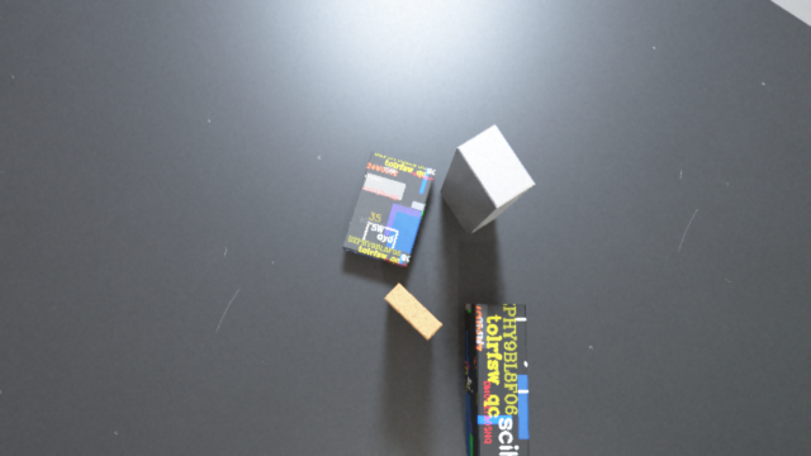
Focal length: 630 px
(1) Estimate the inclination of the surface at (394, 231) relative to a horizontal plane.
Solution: 0 deg
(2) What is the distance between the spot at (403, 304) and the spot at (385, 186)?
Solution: 10cm
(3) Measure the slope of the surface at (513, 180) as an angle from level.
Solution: 0 deg
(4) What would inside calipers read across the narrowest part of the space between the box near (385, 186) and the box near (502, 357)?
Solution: 4cm
